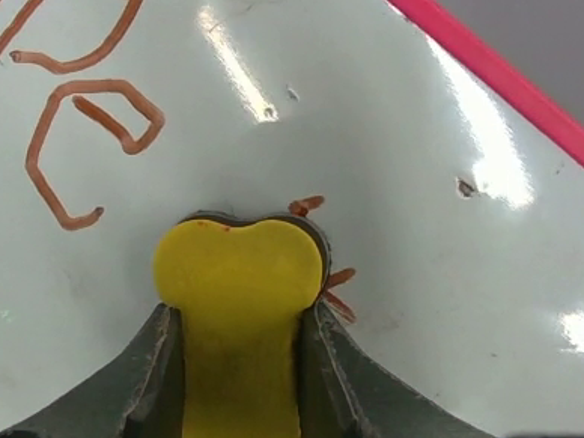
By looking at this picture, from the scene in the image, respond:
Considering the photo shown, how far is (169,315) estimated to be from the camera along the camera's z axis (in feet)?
0.424

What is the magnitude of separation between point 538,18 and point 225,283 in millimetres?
299

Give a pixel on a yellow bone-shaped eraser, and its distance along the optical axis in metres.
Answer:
(238, 264), 0.135 metres

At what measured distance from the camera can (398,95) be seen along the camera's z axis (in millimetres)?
143

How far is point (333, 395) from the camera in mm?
93

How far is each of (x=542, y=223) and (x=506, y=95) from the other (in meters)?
0.029

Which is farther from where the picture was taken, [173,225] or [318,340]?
[173,225]

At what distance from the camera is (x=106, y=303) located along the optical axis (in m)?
0.151

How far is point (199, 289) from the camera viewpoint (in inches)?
5.35

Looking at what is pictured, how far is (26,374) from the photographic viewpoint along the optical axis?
0.490 ft

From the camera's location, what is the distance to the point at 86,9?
0.145 metres

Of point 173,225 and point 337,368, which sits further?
point 173,225

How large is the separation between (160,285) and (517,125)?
8.3cm

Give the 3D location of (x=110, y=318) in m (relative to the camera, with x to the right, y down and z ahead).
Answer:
(-0.043, 0.024, 0.151)

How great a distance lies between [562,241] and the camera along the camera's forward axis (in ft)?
0.479

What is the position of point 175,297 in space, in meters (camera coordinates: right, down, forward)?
(-0.025, 0.017, 0.136)

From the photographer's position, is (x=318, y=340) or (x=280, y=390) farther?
(x=280, y=390)

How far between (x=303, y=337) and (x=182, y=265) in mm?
29
